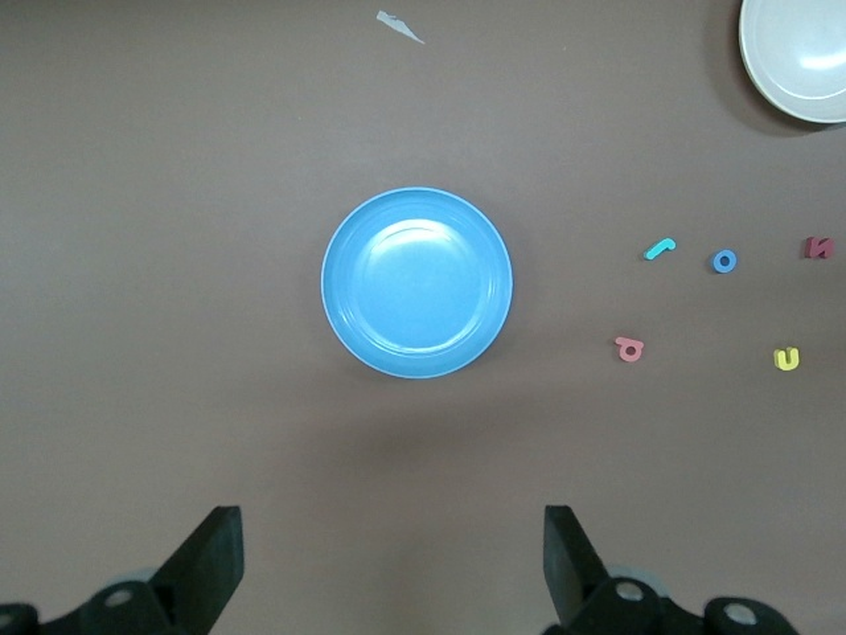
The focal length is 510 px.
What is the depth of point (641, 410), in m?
0.579
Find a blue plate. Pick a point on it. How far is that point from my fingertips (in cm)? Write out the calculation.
Where the fingertips would meet: at (394, 517), depth ≈ 16.4 cm
Blue plate: at (415, 263), depth ≈ 54.4 cm
Forward = object depth − fingertip depth = 54.4 − 16.4 = 38.0 cm
Right of the fingertips ≈ -0.2 cm
Down from the fingertips ≈ -12.5 cm
Total distance = √(forward² + right² + down²) = √(38.0² + (-0.2)² + (-12.5)²) = 40.0 cm
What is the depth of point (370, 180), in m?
0.536
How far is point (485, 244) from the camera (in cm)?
53.2
